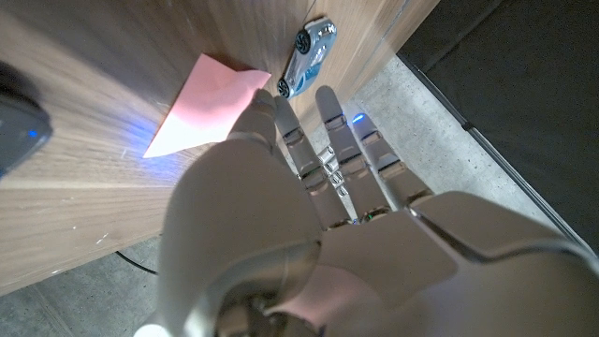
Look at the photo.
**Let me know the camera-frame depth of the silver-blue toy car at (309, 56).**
16.0 centimetres, roughly.

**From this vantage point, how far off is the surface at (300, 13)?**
13.7 centimetres, roughly.

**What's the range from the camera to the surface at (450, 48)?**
It's roughly 56.1 centimetres from the lens.

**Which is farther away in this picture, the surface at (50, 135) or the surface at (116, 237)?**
The surface at (116, 237) is more distant.

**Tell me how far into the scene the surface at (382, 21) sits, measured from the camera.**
Roughly 26.1 centimetres from the viewpoint.

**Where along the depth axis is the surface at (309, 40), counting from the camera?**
About 15.3 centimetres.

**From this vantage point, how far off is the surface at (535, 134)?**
Estimated at 53.3 centimetres.

